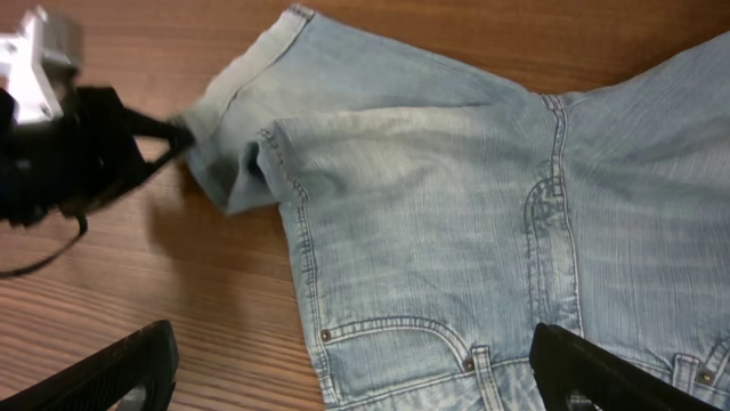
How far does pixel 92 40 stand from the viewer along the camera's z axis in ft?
1.324

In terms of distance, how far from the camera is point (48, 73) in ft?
0.769

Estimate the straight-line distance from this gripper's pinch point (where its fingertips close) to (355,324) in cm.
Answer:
21.7

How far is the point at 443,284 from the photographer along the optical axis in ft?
1.000

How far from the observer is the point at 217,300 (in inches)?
12.46

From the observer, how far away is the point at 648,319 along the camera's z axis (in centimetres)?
28.5

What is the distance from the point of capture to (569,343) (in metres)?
0.079

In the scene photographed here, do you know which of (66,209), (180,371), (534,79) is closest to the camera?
(66,209)

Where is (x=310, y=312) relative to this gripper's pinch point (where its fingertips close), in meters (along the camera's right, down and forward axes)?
(-0.042, 0.055, 0.213)

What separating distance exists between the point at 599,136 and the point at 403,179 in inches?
6.94

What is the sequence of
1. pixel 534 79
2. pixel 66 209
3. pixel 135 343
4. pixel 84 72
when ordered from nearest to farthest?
pixel 135 343 → pixel 66 209 → pixel 534 79 → pixel 84 72

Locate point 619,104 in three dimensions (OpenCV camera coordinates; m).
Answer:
(0.229, -0.088, 0.324)

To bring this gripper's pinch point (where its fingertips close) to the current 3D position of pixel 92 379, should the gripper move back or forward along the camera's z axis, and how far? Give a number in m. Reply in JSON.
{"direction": "back", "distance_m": 0.030}

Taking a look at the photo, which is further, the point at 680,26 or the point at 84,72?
the point at 84,72

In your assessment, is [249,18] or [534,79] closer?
[534,79]

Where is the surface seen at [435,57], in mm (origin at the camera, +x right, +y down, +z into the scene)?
(72, -143, 361)

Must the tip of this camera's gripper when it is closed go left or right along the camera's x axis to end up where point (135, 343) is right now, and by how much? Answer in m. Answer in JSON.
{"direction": "left", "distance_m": 0.048}

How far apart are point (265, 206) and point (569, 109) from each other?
289 millimetres

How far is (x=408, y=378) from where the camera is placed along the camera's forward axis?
289 mm

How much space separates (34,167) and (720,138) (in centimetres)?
49.6

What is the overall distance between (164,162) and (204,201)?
6.0 centimetres

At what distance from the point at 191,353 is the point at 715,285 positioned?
422 millimetres

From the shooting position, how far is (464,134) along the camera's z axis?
1.094 feet

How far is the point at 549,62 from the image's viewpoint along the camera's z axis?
0.351 m

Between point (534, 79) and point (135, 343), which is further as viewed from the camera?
point (534, 79)

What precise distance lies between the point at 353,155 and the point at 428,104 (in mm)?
88

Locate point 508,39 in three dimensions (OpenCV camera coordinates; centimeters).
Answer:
(14.4, -16.2, 36.1)
